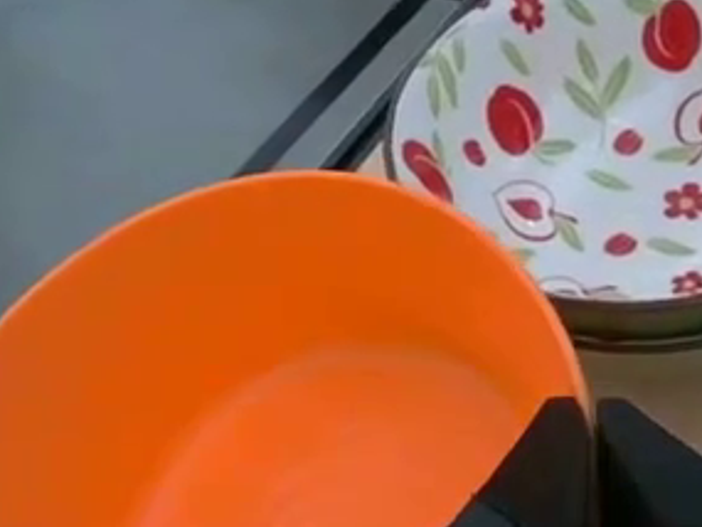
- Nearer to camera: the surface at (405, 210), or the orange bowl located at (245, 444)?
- I'd say the surface at (405, 210).
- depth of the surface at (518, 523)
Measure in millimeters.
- Depth: 68 millimeters.
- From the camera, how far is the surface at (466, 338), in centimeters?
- The camera is 14.2 centimeters from the surface at (466, 338).
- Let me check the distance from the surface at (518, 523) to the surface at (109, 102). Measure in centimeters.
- Approximately 203.9 centimeters.
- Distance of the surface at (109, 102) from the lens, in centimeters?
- Close to 199.3 centimeters.
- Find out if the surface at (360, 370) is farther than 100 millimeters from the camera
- yes
